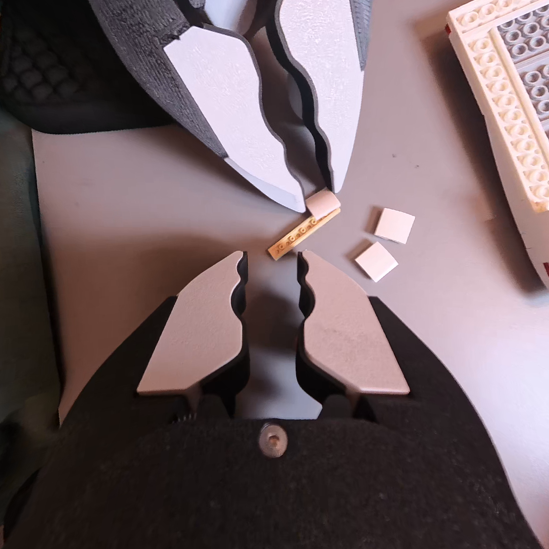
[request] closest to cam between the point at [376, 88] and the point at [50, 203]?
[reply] the point at [376, 88]
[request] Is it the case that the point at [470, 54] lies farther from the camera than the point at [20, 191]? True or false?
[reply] false
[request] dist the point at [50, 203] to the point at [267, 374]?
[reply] 20.8 centimeters
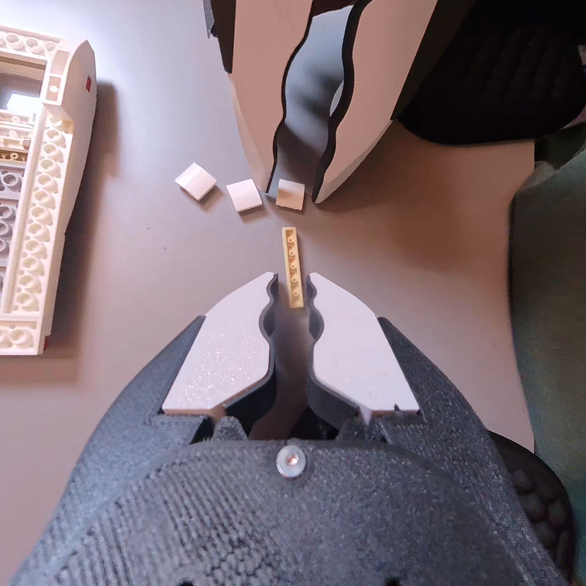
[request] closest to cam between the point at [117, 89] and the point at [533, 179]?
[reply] the point at [117, 89]
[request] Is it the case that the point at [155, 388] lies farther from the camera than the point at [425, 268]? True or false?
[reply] false
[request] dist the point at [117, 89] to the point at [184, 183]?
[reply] 7.0 centimeters
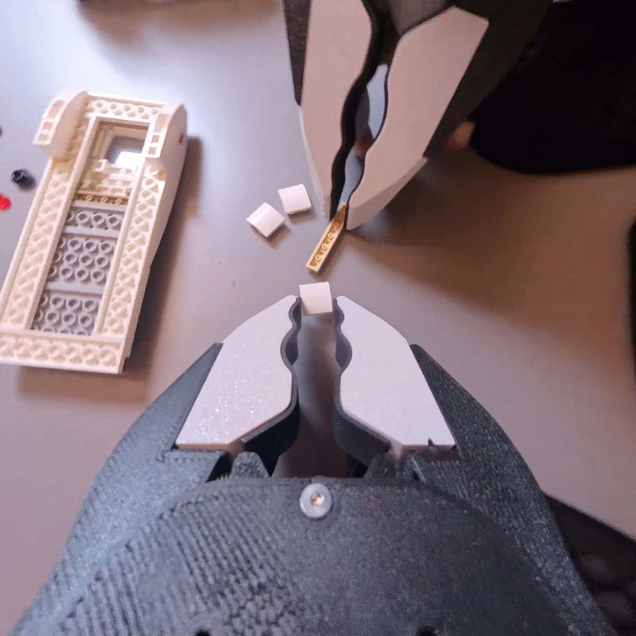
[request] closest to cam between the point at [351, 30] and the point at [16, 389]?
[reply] the point at [351, 30]
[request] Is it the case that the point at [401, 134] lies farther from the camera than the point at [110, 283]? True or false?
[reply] false
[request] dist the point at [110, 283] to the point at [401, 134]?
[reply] 15.6 centimeters
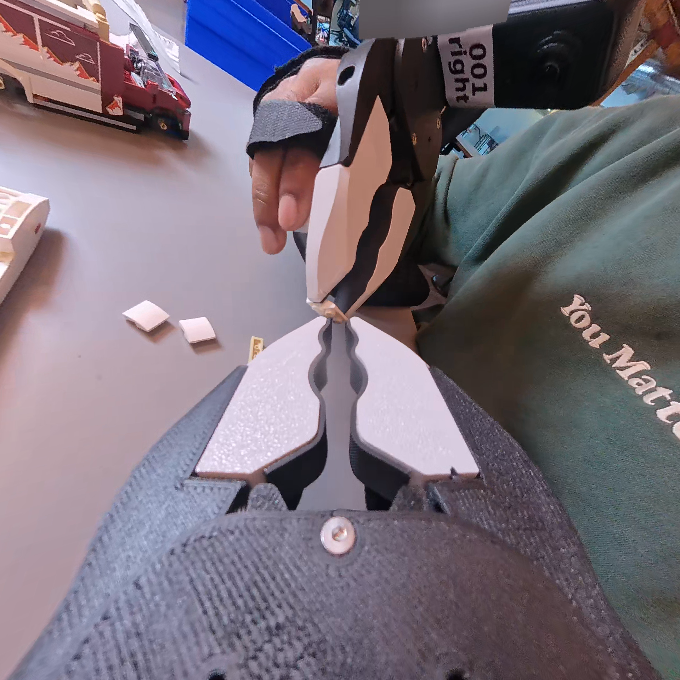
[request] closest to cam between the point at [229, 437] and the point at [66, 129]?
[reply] the point at [229, 437]
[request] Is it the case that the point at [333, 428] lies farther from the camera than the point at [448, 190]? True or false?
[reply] false
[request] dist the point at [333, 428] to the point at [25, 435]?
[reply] 14.9 centimeters
